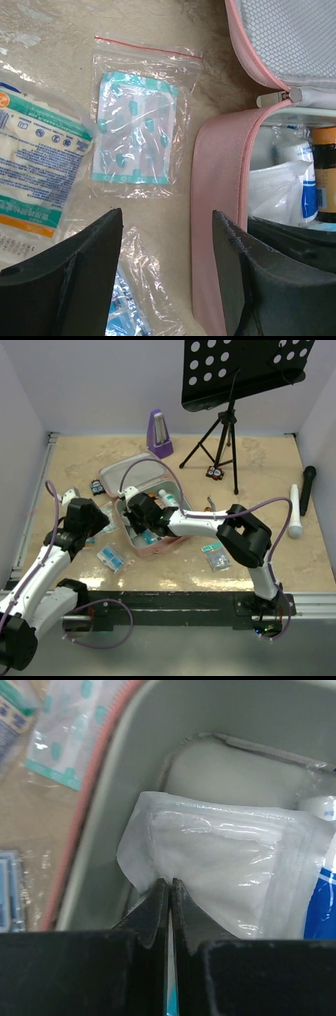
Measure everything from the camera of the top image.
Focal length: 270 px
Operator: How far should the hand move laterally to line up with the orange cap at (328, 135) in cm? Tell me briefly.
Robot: Approximately 15.9cm right.
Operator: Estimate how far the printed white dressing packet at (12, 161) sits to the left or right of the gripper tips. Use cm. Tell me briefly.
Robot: Best guess: 11.0cm left.
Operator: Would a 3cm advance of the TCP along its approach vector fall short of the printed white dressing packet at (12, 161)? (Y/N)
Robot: Y.
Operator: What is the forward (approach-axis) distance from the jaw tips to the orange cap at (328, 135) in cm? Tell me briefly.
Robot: 12.9cm.
